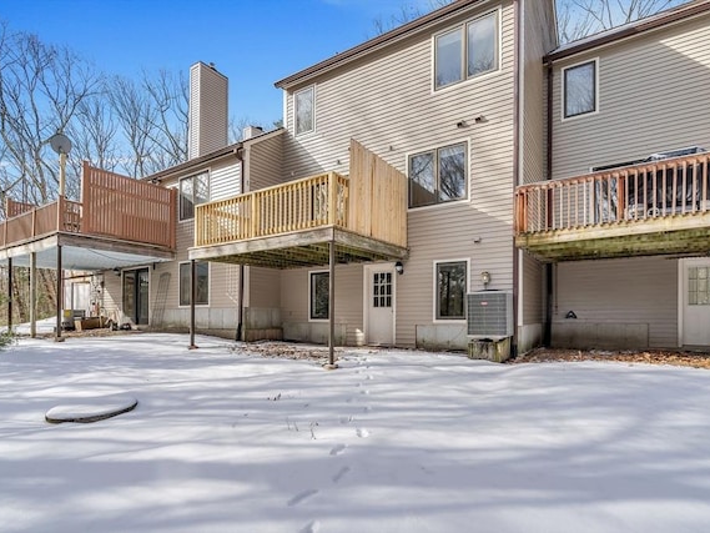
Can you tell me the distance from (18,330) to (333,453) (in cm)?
1468

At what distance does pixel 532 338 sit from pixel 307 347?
16.4 ft

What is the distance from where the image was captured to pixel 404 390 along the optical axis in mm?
4983

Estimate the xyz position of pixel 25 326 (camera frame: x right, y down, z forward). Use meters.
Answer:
(-11.91, 2.17, 15.33)

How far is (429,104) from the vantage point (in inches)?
371

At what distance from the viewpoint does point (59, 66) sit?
23839 millimetres

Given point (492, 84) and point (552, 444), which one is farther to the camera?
point (492, 84)

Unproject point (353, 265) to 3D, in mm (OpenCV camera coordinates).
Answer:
(-22, -30, 10350)

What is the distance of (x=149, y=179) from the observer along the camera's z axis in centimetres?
1366

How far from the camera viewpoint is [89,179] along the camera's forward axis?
10.7m

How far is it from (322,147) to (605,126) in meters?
6.77

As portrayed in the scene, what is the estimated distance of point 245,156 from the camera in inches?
442

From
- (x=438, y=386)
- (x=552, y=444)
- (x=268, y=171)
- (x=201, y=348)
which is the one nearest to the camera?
(x=552, y=444)

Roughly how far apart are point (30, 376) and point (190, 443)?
13.3 feet

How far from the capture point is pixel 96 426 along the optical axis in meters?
3.72

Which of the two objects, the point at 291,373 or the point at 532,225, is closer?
the point at 291,373

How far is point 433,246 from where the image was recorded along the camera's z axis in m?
9.17

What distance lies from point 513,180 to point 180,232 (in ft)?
31.9

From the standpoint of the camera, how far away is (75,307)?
63.4ft

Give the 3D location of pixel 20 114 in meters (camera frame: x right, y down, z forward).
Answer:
(-17.82, -8.12, 22.59)

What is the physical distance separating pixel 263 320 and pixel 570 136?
889 cm

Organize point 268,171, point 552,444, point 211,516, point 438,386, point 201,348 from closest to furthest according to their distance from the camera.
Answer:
1. point 211,516
2. point 552,444
3. point 438,386
4. point 201,348
5. point 268,171

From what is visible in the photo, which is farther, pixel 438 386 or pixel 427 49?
pixel 427 49
